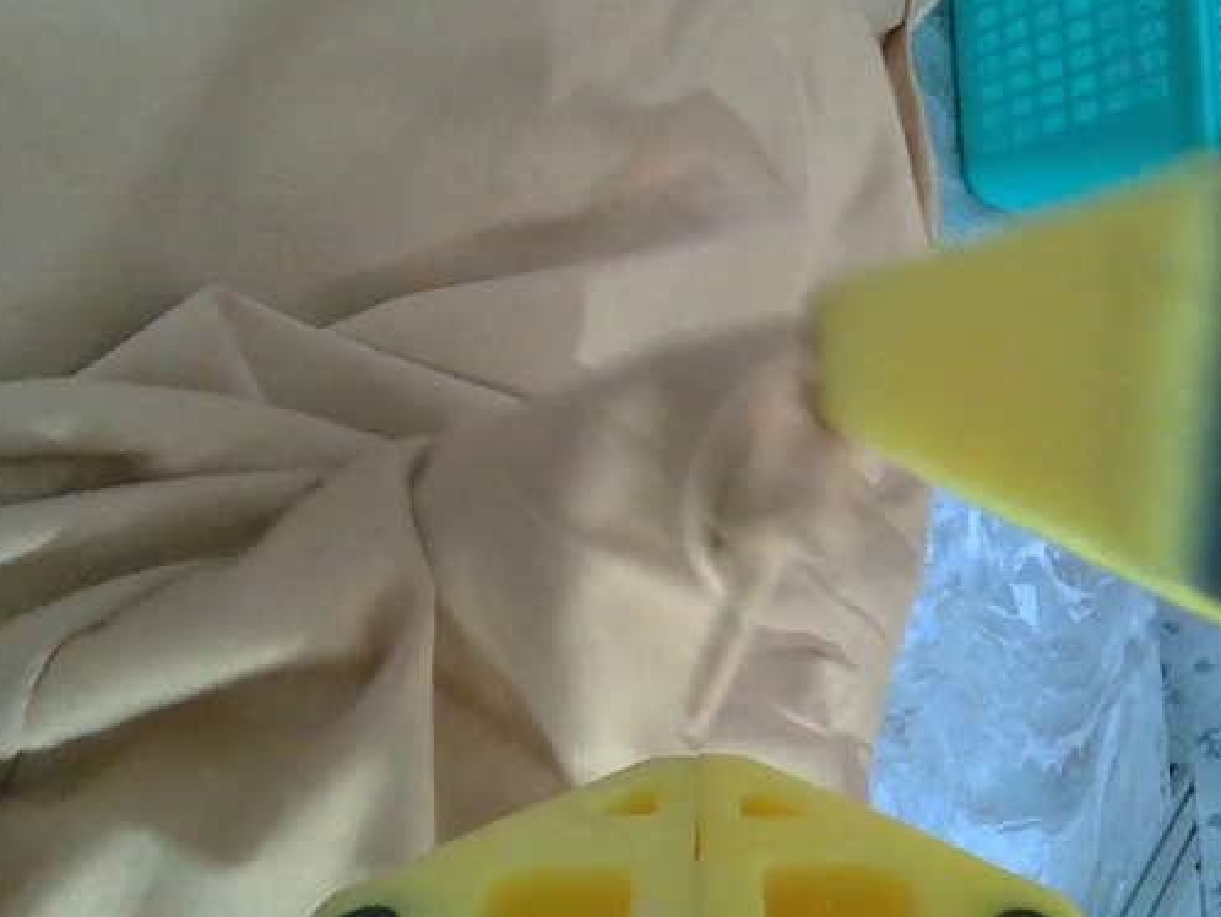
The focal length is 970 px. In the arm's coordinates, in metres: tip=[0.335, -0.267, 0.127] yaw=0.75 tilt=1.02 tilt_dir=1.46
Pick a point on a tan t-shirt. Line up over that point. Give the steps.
Tan t-shirt: at (378, 302)
Spot straight below the gripper: (344, 746)
Gap right in the image ≈ 0.021 m
Gap up in the image ≈ 0.074 m
Image right, in the arm's axes = (cos(yaw), sin(yaw)) = (cos(0.75), sin(0.75)) = (0.732, 0.682)
Image up, in the arm's axes = (-sin(yaw), cos(yaw)) = (-0.682, 0.732)
Move = gap right × image right + gap up × image up = 0.021 × (0.732, 0.682) + 0.074 × (-0.682, 0.732) = (-0.035, 0.068) m
Target = tip + move = (0.335, -0.267) + (-0.035, 0.068) = (0.300, -0.199) m
Length of the move = √((-0.035)² + 0.068²) = 0.076 m
Lined up to begin with (within 0.02 m)? 0.076 ≥ 0.02, so no
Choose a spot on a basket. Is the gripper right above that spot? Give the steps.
Basket: at (1124, 8)
Spot straight below the gripper: (344, 746)
Gap right in the image ≈ 0.282 m
Gap up in the image ≈ 0.236 m
Image right, in the arm's axes = (cos(yaw), sin(yaw)) = (cos(0.75), sin(0.75)) = (0.732, 0.682)
Image up, in the arm's axes = (-sin(yaw), cos(yaw)) = (-0.682, 0.732)
Move = gap right × image right + gap up × image up = 0.282 × (0.732, 0.682) + 0.236 × (-0.682, 0.732) = (0.045, 0.365) m
Target = tip + move = (0.335, -0.267) + (0.045, 0.365) = (0.380, 0.098) m
Length of the move = √(0.045² + 0.365²) = 0.368 m
Lined up (within 0.02 m)? 0.368 ≥ 0.02, so no
